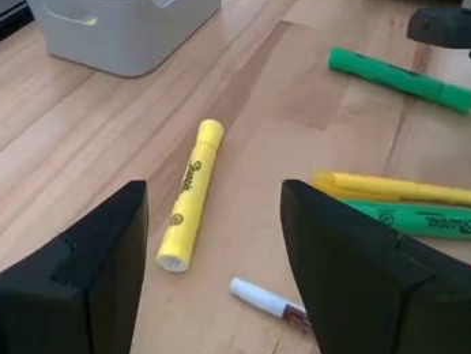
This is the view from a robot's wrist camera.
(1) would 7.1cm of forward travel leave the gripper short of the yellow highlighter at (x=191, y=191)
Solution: yep
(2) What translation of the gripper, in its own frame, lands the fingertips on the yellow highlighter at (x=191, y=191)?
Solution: left 0.2cm / down 7.8cm / forward 15.1cm
